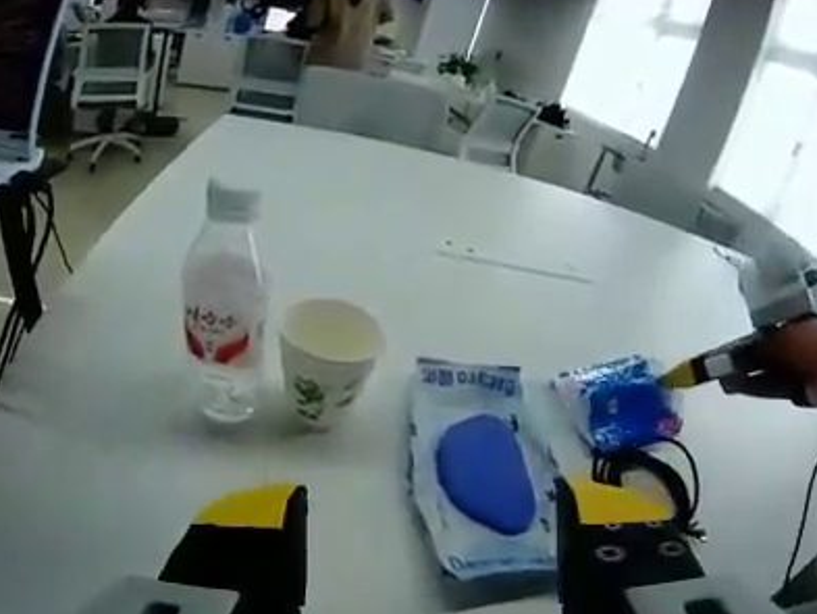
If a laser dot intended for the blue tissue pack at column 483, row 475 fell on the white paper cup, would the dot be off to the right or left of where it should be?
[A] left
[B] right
A
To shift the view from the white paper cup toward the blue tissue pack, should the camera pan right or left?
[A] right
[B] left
A
